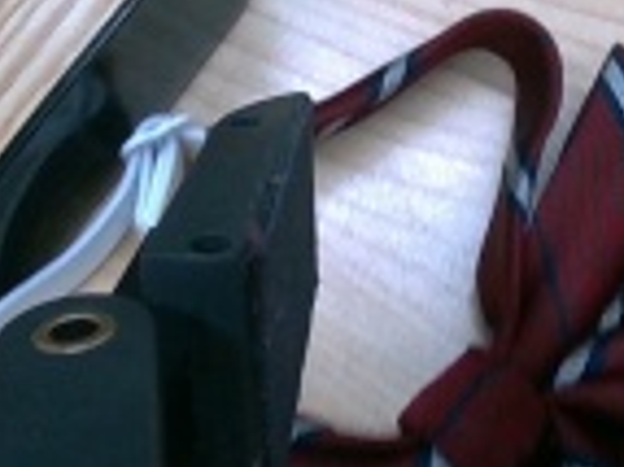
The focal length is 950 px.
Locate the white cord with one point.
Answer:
[128,189]

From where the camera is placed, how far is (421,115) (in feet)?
0.519

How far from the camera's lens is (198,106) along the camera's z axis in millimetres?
161

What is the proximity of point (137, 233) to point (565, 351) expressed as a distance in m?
0.066

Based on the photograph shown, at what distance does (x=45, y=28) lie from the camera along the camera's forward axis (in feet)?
0.523

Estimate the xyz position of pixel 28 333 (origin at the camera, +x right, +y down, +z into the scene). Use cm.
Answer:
(-2.0, 0.7, 7.3)

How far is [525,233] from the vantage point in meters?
0.136

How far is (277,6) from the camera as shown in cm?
16.8

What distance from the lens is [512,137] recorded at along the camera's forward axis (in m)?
0.153

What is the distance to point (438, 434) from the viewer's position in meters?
0.124

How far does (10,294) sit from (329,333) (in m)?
0.046

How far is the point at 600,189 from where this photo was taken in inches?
5.36

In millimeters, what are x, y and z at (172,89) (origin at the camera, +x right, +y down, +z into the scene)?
(-22, -24, 157)
